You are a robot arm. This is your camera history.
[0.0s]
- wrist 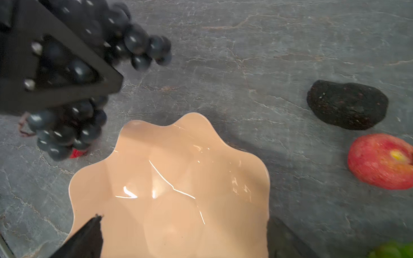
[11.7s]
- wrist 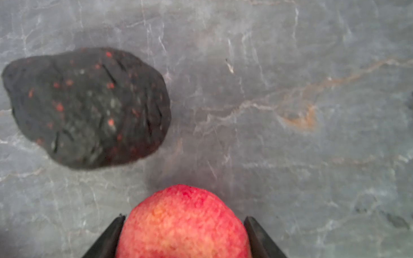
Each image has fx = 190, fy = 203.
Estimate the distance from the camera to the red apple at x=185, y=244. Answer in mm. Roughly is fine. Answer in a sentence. Along the camera's viewing axis, the red apple at x=185, y=244 is 69 mm out.
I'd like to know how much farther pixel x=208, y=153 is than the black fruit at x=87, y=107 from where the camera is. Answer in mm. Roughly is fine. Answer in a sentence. With the black fruit at x=87, y=107 set to zero depth, pixel x=208, y=153 sits at 53 mm.
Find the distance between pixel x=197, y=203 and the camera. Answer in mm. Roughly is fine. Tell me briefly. The distance from the camera to pixel x=197, y=203 is 79 mm.
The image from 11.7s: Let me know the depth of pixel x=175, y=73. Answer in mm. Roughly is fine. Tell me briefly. The camera depth at pixel x=175, y=73 is 114 mm.
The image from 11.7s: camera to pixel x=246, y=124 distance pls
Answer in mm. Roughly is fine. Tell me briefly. Pixel x=246, y=124 appears at a camera distance of 114 mm.
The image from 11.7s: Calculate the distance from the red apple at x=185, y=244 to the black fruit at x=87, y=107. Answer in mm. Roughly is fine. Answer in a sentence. The actual distance between the red apple at x=185, y=244 and the black fruit at x=87, y=107 is close to 56 mm.
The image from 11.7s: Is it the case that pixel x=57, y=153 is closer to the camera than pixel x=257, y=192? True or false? true
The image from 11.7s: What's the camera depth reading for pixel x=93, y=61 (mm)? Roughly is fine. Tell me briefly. Along the camera's viewing axis, pixel x=93, y=61 is 63 mm out.
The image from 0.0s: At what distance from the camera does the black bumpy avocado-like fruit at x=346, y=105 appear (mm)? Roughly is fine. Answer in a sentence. The black bumpy avocado-like fruit at x=346, y=105 is at a depth of 252 mm.
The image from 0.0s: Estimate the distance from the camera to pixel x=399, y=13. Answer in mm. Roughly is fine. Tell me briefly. The distance between the lens and pixel x=399, y=13 is 367 mm.
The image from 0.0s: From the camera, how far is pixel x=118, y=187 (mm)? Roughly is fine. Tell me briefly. Measured from the camera, pixel x=118, y=187 is 259 mm away.
